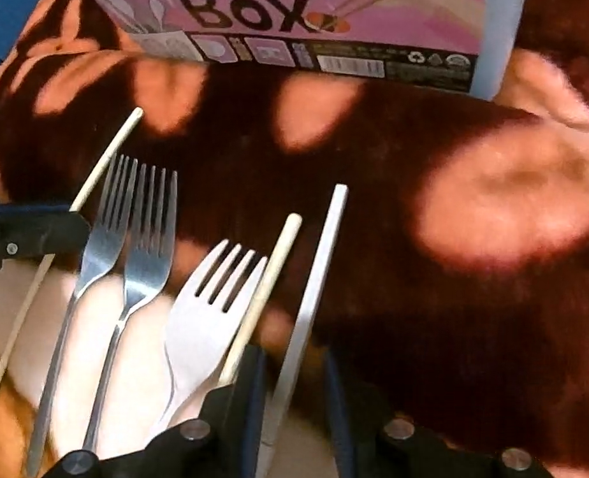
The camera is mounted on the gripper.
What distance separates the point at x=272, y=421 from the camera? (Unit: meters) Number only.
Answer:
0.117
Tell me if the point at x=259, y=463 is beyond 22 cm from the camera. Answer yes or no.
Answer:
no
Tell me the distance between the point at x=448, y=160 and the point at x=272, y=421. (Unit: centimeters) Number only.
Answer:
10.6
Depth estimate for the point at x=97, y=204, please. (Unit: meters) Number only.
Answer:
0.163
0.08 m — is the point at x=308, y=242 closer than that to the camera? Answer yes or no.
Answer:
no
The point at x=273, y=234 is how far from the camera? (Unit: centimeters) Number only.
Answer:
13.5
